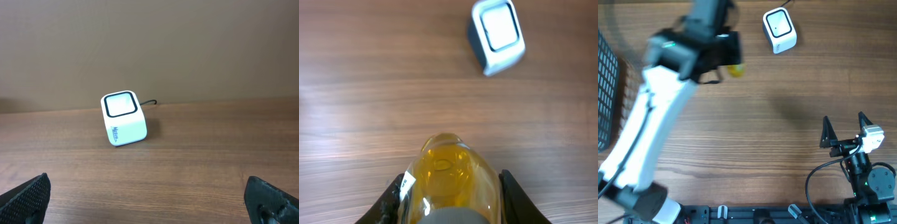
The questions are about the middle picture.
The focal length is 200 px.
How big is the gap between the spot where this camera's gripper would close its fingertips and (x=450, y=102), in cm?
32.1

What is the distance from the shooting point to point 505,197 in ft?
0.230

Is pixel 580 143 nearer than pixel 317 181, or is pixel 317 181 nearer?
pixel 317 181

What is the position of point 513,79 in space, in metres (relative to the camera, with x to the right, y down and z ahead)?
(0.142, -0.071, 0.441)

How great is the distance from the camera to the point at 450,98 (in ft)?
1.356

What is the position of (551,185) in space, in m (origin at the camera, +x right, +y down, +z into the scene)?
(0.220, 0.157, 0.420)

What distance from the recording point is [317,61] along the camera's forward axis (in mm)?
384

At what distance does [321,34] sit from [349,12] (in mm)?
69

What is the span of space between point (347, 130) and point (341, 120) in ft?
0.068

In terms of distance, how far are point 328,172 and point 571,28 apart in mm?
616

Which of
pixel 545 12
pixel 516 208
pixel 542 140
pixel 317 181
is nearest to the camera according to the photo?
pixel 516 208

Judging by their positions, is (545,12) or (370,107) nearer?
(370,107)

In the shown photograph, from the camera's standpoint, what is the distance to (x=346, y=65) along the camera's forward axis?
0.391 m

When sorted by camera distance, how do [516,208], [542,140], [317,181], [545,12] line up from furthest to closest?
[545,12] → [542,140] → [317,181] → [516,208]

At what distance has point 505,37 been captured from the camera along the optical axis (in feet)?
1.228

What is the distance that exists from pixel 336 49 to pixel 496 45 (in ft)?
1.000

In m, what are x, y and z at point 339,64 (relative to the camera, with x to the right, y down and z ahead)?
(-0.208, -0.091, 0.389)

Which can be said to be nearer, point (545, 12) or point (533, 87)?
point (533, 87)

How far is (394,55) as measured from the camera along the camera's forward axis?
16.08 inches

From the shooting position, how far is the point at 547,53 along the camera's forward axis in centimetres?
46.5

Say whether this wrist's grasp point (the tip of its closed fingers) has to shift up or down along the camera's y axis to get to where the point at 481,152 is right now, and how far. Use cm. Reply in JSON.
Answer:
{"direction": "down", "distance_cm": 4.7}

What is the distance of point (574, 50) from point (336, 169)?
57.7 centimetres

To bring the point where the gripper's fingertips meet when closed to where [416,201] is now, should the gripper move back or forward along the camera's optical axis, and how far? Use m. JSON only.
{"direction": "back", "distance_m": 0.023}

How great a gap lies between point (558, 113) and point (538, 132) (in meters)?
0.069

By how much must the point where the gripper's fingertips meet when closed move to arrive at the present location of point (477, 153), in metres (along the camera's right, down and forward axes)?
(0.057, 0.050, 0.309)

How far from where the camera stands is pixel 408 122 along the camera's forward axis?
39.4 centimetres

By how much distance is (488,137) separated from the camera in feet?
1.356
